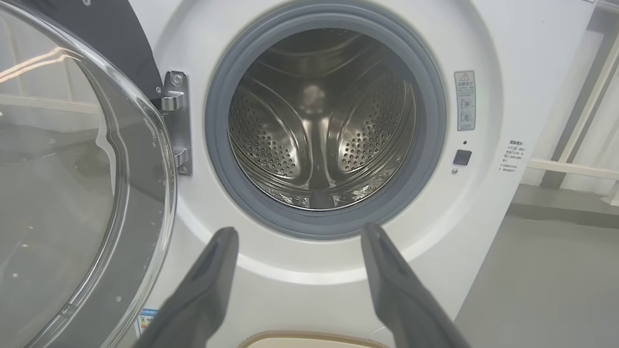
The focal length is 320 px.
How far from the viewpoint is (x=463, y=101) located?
448 mm

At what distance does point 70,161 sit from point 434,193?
468 millimetres

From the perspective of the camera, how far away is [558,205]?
4.646 ft

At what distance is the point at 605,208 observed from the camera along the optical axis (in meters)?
1.432

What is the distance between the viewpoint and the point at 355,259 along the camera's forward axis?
54.0cm

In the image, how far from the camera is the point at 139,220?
0.309 metres

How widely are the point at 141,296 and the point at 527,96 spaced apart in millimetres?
516

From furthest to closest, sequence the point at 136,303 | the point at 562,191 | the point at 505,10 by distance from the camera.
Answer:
the point at 562,191 > the point at 505,10 > the point at 136,303

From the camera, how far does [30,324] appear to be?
26.4cm

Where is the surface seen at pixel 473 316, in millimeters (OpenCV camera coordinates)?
(430, 375, 804)

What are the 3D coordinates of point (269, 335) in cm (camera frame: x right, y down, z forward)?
(-6.9, 27.5, 51.8)

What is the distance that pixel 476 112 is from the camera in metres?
0.454

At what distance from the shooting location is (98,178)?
0.998 ft

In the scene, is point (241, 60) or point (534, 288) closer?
point (241, 60)

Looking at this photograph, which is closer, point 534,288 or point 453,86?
point 453,86

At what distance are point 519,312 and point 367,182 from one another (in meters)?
0.674

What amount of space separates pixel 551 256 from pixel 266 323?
1.120 metres

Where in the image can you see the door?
(10, 197)
